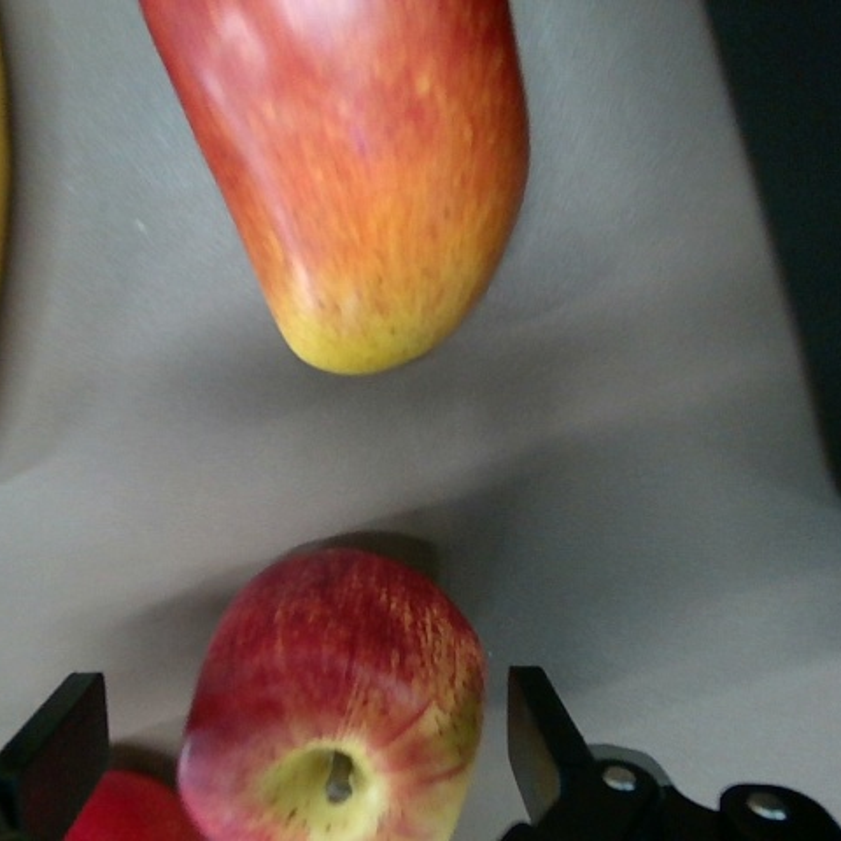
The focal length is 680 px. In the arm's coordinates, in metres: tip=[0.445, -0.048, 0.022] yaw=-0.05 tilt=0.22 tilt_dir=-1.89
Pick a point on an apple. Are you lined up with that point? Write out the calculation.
Apple: pixel (333, 703)
Where the gripper would land: (311, 684)
Error right in the image ≈ 0.008 m
Error up in the image ≈ 0.015 m (measured parallel to the ground, though from here the point appears below the landing spot)
Image right, in the arm's axes = (cos(yaw), sin(yaw)) = (cos(-0.05), sin(-0.05)) = (0.999, -0.050)
Image up, in the arm's axes = (-sin(yaw), cos(yaw)) = (0.050, 0.999)
Move = error right × image right + error up × image up = 0.008 × (0.999, -0.050) + 0.015 × (0.050, 0.999) = (0.009, 0.015) m
Goal = tip + move = (0.445, -0.048) + (0.009, 0.015) = (0.454, -0.033) m
Distance to move = √(0.009² + 0.015²) = 0.017 m
Lined up (within 0.02 m)? 0.017 < 0.02, so yes
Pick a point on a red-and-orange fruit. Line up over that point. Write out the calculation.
Red-and-orange fruit: pixel (358, 167)
Where the gripper would land: (311, 684)
Error right in the image ≈ 0.014 m
Error up in the image ≈ 0.116 m
Image right, in the arm's axes = (cos(yaw), sin(yaw)) = (cos(-0.05), sin(-0.05)) = (0.999, -0.050)
Image up, in the arm's axes = (-sin(yaw), cos(yaw)) = (0.050, 0.999)
Move = error right × image right + error up × image up = 0.014 × (0.999, -0.050) + 0.116 × (0.050, 0.999) = (0.020, 0.115) m
Goal = tip + move = (0.445, -0.048) + (0.020, 0.115) = (0.465, 0.067) m
Distance to move = √(0.020² + 0.115²) = 0.117 m
Lined up before moving (within 0.02 m)? 0.117 ≥ 0.02, so no
